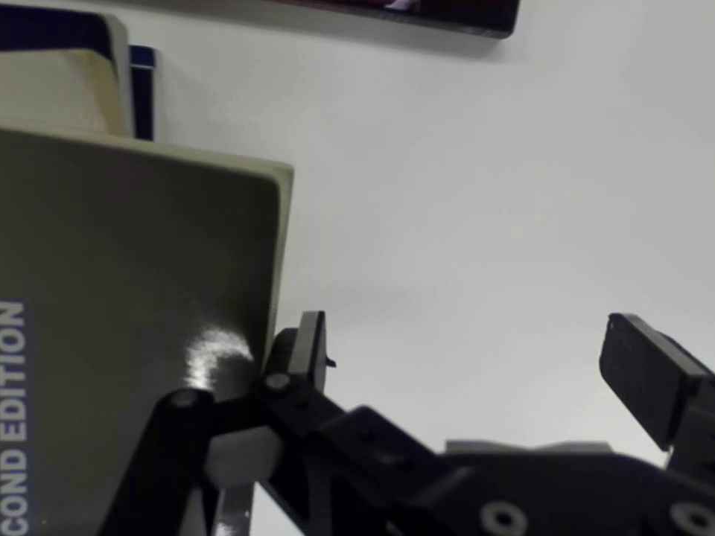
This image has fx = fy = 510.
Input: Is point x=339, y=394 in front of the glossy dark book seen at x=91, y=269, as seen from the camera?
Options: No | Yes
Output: No
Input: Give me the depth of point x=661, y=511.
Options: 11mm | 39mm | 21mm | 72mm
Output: 72mm
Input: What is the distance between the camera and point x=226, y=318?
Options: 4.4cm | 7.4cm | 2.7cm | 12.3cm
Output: 12.3cm
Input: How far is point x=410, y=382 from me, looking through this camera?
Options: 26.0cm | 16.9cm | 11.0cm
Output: 26.0cm
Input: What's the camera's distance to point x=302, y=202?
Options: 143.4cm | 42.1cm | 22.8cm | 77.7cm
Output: 22.8cm
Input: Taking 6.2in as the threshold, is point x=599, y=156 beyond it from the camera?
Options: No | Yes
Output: Yes
